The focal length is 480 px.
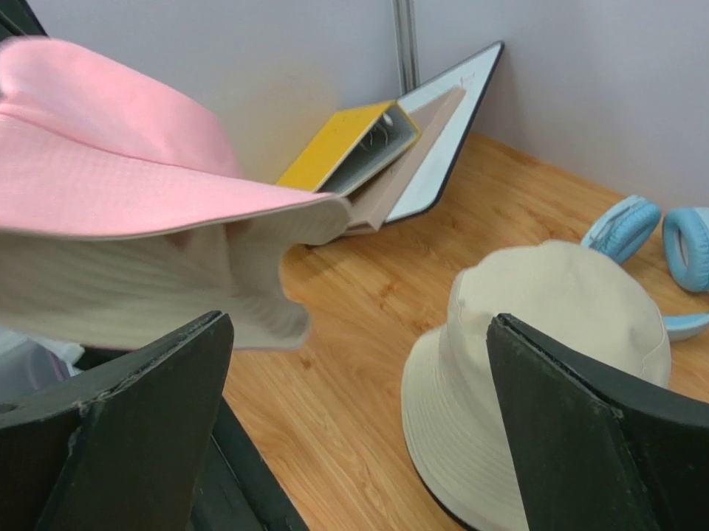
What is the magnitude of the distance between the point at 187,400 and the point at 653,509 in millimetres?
95

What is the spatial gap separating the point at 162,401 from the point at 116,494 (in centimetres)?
2.1

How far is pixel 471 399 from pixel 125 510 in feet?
1.121

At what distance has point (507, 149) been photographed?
0.946m

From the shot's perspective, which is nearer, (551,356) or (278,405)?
(551,356)

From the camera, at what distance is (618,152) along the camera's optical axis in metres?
0.765

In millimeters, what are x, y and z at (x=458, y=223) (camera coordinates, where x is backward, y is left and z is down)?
(-821, -179, -73)

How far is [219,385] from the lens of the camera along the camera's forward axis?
138mm

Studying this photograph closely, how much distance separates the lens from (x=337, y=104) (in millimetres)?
1005

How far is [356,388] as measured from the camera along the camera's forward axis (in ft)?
2.071

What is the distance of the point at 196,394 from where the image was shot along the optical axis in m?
0.120

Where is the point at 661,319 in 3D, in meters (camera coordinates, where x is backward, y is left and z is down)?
(-0.365, -0.238, 0.042)

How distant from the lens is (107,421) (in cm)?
7.9

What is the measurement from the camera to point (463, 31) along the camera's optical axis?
2.919ft

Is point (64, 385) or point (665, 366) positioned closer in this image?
point (64, 385)

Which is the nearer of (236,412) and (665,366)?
(665,366)

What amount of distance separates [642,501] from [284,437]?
57.9 centimetres
